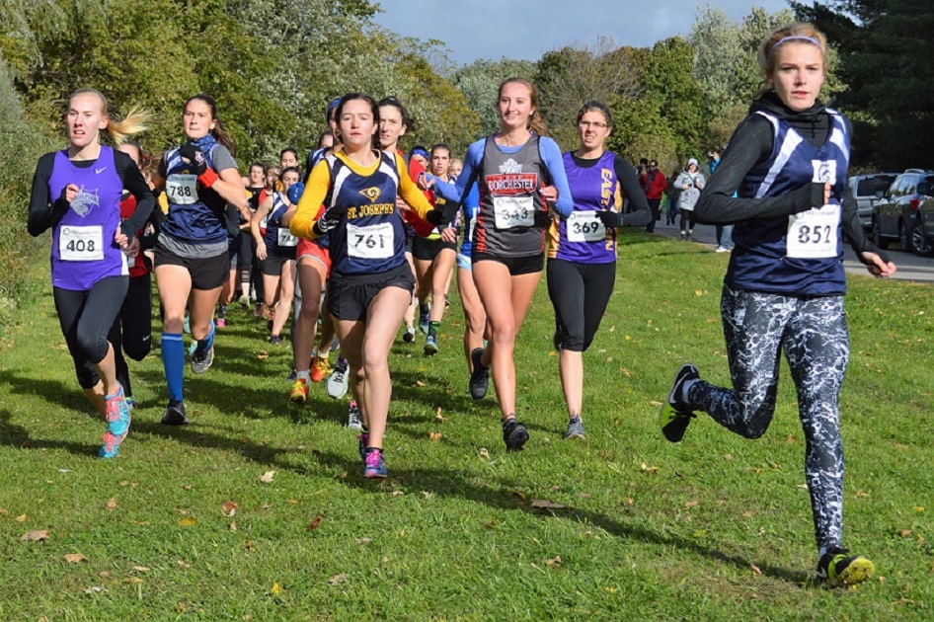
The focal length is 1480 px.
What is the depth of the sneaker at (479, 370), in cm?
705.0
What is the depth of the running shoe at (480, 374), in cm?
705.0
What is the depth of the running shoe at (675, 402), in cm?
475.0
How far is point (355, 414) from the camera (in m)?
7.367
